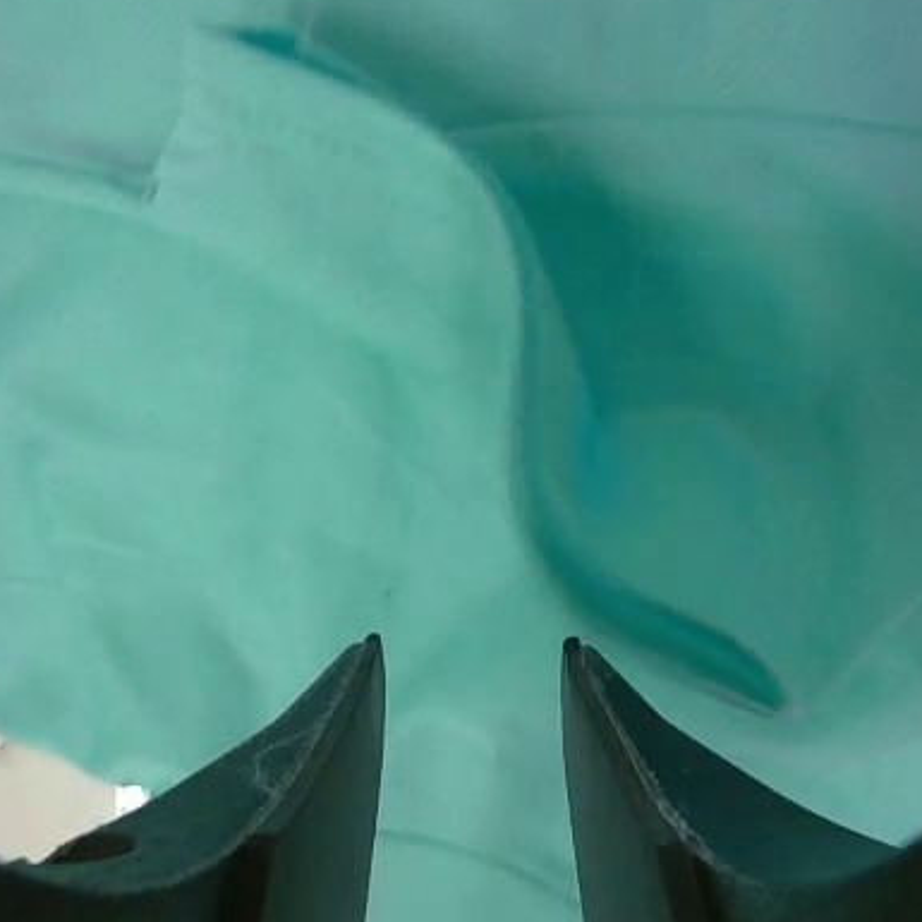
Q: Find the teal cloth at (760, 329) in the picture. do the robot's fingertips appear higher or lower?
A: lower
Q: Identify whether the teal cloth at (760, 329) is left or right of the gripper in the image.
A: right
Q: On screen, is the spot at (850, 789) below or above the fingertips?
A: below
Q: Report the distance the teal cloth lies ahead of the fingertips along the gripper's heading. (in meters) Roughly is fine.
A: roughly 0.06 metres
